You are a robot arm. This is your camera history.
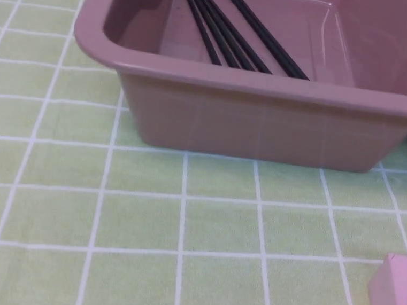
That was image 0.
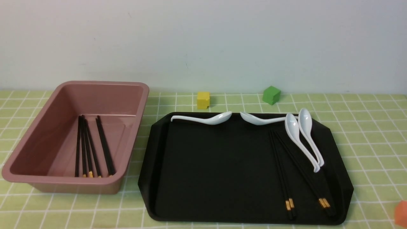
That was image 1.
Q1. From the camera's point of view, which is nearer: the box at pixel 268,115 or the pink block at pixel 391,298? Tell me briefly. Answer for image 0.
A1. Looks like the pink block.

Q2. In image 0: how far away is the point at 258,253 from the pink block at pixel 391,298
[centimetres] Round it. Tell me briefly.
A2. I get 8 centimeters.

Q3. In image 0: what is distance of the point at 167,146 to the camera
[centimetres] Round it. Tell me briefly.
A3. It's roughly 33 centimeters from the lens.

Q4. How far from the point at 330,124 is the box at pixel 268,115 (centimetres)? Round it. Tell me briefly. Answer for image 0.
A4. I get 4 centimeters.

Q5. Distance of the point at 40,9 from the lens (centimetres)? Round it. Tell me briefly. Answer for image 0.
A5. It's 43 centimeters away.

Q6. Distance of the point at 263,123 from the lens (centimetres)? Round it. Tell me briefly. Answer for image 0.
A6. Approximately 29 centimeters.

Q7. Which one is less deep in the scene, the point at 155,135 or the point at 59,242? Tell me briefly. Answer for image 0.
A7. Pretty sure it's the point at 59,242.

